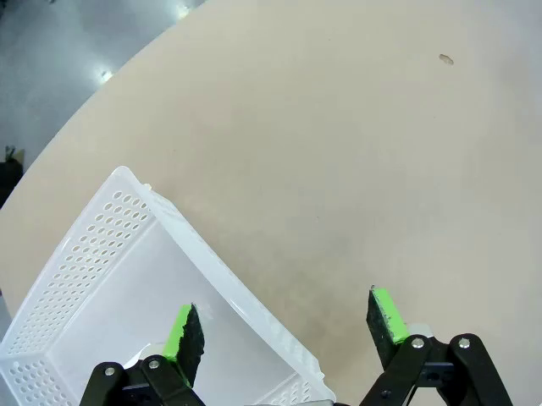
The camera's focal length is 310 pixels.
### The point at (323, 205): more than 100 mm from the lens or not? Return JSON.
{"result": true}

### Let me know the depth of the point at (176, 139). (Unit: mm) A rough figure will do. Return JSON.
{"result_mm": 272}

### Find the distance between the point at (386, 58) and the point at (176, 139). (Unit: mm) A rough figure will do. Return JSON.
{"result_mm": 212}

### How far does the camera sit from the point at (451, 186)? (Unit: mm) A rough figure will do. Return JSON.
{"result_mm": 229}

### What depth would a depth sensor at the camera report for the point at (386, 58)? (Unit: mm) A rough figure will do. Return JSON.
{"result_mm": 252}

### Now find how far the point at (405, 36) is from the point at (319, 11). (Unit: mm) A rough figure will do. Return JSON.
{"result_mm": 91}

